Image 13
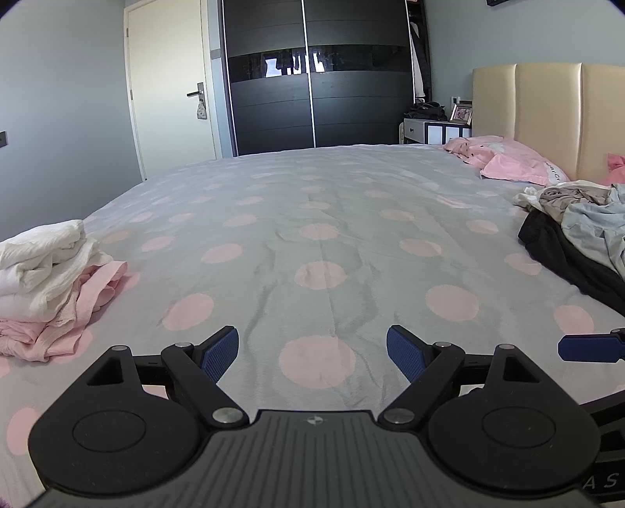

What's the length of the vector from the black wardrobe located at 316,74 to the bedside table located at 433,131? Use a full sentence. The bedside table located at 433,131 lies at a distance from the black wardrobe located at 316,74 of about 1132 millimeters.
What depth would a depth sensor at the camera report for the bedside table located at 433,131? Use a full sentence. The estimated depth of the bedside table located at 433,131 from the camera is 1615 millimeters.
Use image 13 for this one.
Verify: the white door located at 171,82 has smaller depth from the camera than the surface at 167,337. no
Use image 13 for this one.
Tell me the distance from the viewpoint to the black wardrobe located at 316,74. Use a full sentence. From where the picture was taken, the black wardrobe located at 316,74 is about 2066 millimeters away.
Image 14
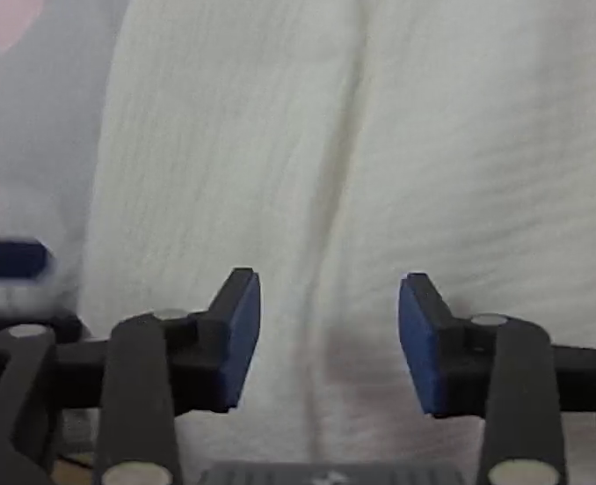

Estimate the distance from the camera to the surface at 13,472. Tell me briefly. The depth of the surface at 13,472 is 61 millimeters.
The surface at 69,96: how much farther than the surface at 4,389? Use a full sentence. Subtracting the depth of the surface at 4,389 from that of the surface at 69,96 gives 262 millimeters.
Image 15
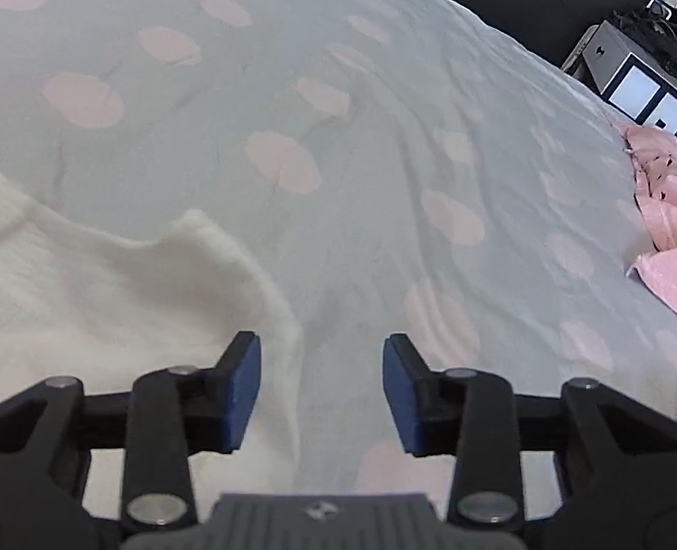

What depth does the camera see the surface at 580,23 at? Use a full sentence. The picture puts the surface at 580,23 at a depth of 1889 millimeters.
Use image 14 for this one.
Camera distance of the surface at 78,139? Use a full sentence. The surface at 78,139 appears at a camera distance of 329 millimeters.
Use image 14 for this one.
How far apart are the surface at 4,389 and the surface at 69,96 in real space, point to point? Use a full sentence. From the surface at 4,389 to the surface at 69,96 it is 292 millimeters.
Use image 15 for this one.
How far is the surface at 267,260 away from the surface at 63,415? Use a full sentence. As the crow flies, the surface at 267,260 to the surface at 63,415 is 309 millimeters.
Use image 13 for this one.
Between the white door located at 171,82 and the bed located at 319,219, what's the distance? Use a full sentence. The white door located at 171,82 and the bed located at 319,219 are 2373 millimeters apart.
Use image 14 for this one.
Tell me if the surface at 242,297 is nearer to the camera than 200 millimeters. yes
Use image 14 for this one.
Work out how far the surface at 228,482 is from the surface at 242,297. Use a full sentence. The distance from the surface at 228,482 to the surface at 242,297 is 64 millimeters.
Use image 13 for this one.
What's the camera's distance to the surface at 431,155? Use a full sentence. Along the camera's viewing axis, the surface at 431,155 is 1209 millimeters out.
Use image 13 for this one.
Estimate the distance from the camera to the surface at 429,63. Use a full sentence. The camera is separated from the surface at 429,63 by 1994 millimeters.
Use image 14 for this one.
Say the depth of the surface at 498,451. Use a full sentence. From the lens, the surface at 498,451 is about 66 millimeters away.
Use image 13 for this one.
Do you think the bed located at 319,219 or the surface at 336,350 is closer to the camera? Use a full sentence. Of the two, the bed located at 319,219 and the surface at 336,350, the one nearest the camera is the surface at 336,350.
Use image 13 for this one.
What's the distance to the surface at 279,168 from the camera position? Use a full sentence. The surface at 279,168 lies at roughly 1083 millimeters from the camera.
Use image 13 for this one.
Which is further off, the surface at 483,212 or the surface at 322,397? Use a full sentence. Between the surface at 483,212 and the surface at 322,397, the more distant from the lens is the surface at 483,212.
